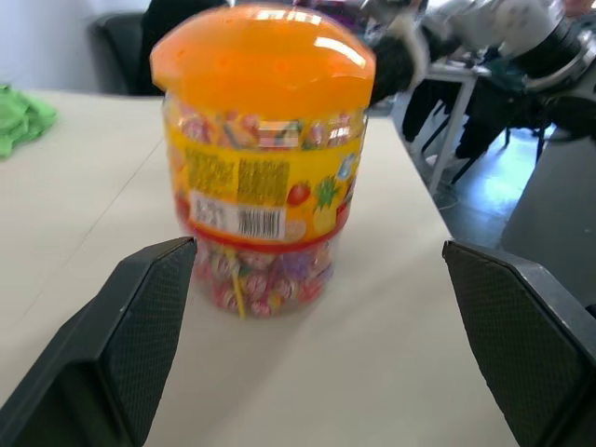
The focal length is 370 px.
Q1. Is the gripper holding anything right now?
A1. No, nothing

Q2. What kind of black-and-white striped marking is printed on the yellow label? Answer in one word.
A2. Barcode

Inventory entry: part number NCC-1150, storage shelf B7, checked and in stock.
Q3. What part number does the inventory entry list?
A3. NCC-1150

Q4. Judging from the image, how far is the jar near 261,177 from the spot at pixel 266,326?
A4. Roughly 14.1 cm.

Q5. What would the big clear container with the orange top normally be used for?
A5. It is normally used for storing sweets or other small treats.

